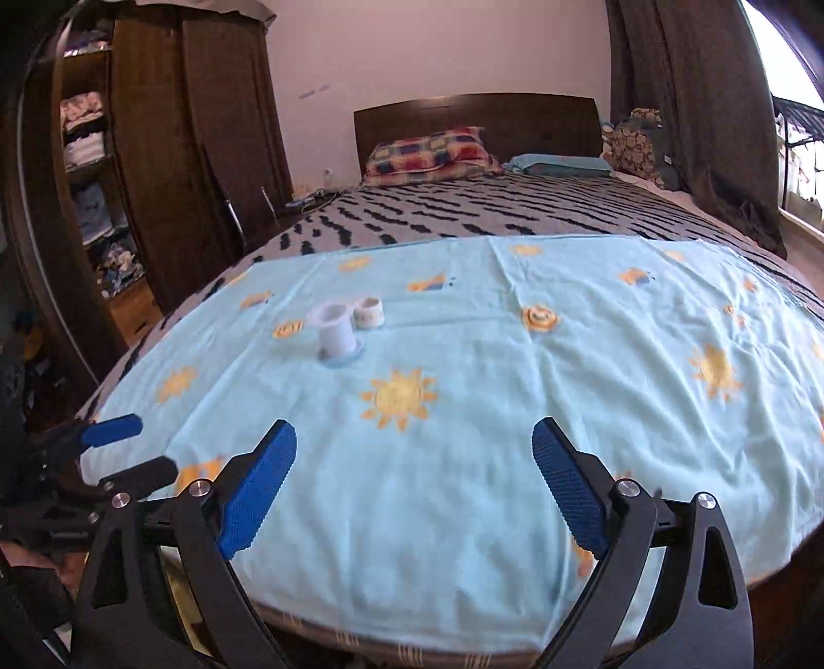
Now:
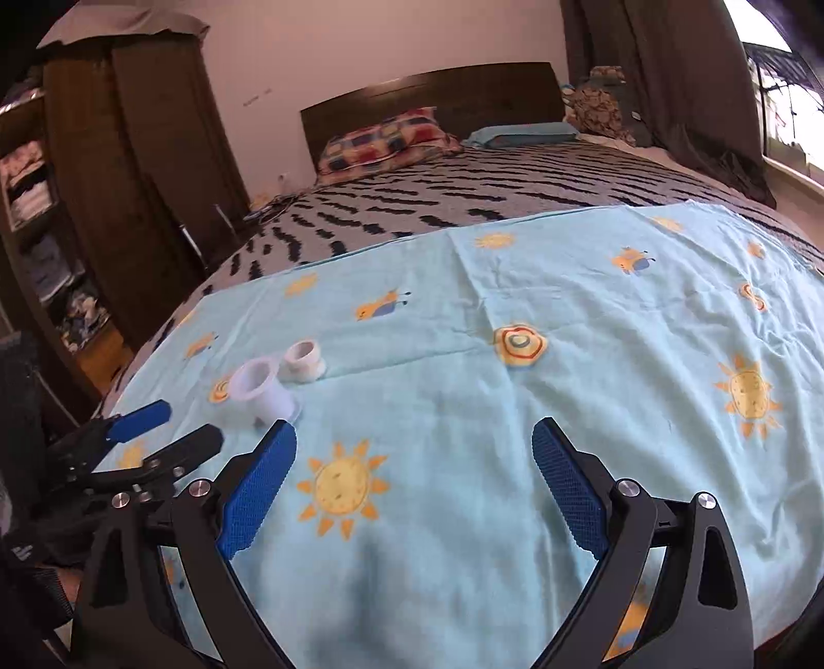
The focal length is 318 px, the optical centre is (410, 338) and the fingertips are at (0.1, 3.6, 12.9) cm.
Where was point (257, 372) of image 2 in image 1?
[332, 311]
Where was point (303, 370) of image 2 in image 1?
[368, 318]
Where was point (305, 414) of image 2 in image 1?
[366, 350]
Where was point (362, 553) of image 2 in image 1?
[413, 440]
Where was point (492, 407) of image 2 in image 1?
[518, 352]
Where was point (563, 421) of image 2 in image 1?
[568, 366]
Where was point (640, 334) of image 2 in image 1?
[632, 323]
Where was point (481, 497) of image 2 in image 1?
[507, 404]
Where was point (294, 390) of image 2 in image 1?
[357, 333]
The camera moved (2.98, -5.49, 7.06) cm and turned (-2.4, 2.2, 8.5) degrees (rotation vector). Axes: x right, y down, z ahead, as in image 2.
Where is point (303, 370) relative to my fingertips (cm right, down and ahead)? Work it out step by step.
Match in image 1: (368, 318)
Lens distortion: small
Without the rotation = (368, 318) rotated by (2.4, -2.2, -8.5) degrees = (352, 312)
Shift in y = 312 - 370 = -58 px
Pixels from centre = 312 - 338 = -26 px
Depth = (focal length * move down - pixels from centre * move ahead) / shift = (318 * (-5.49) - (-26) * 7.06) / (-58) = (-1745.82 - (-183.56)) / (-58) = -1562.26 / (-58) = 26.9 cm
Right of the camera: about -9.4 cm
Down from the camera: about 2.8 cm
Offset = (right, down, depth) - fingertips = (-9.4, 2.8, 26.9) - (0.1, 3.6, 12.9) = (-9.5, -0.8, 14.0) cm
Between the fingers? no
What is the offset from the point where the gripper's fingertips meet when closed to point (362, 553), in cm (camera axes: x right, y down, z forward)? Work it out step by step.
Match in image 1: (413, 440)
Lens distortion: too large to triangulate
Depth: about 13.9 cm
Right of the camera: about -2.6 cm
Down from the camera: about 11.4 cm
Offset = (right, down, depth) - fingertips = (-2.6, 11.4, 13.9) - (0.1, 3.6, 12.9) = (-2.7, 7.8, 1.0) cm
Between the fingers? no
